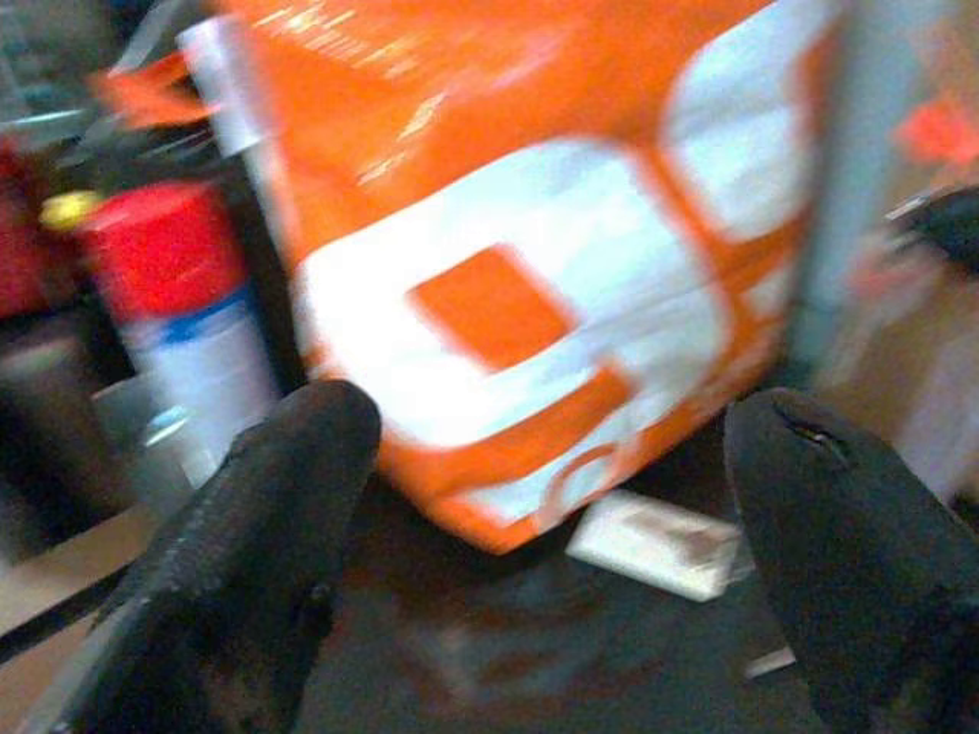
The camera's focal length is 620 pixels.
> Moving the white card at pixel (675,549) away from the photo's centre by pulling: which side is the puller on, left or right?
Right
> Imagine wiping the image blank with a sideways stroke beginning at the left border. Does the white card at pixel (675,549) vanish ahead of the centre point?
No
